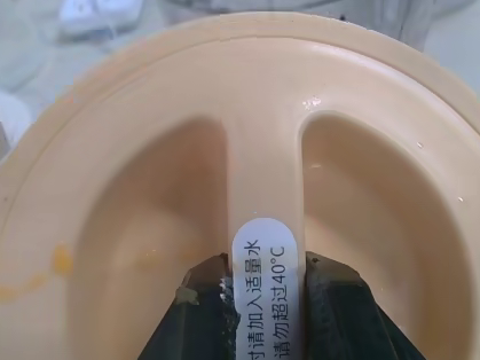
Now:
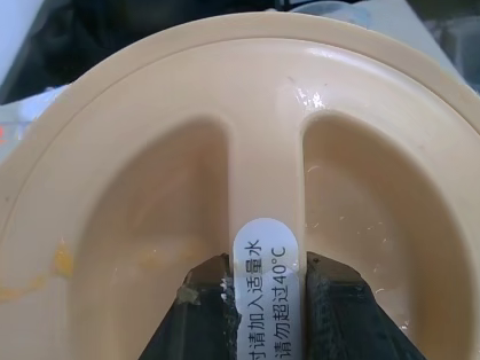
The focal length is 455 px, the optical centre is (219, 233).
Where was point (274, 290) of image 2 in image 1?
moved
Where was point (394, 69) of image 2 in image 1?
moved
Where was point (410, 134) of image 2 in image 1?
moved
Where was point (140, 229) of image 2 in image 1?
moved
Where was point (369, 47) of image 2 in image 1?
moved
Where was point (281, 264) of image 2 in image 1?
moved
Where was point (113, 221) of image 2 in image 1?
moved
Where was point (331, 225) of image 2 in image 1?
moved
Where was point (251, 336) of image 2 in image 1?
moved
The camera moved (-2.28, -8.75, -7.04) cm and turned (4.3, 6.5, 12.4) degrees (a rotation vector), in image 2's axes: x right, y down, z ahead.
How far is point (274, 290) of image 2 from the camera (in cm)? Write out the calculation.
Same point in image 1: it moved, so can't triangulate
Depth by eye: about 8.6 cm
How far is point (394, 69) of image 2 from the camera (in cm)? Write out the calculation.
Same point in image 1: it moved, so can't triangulate
Depth by eye: about 11.0 cm
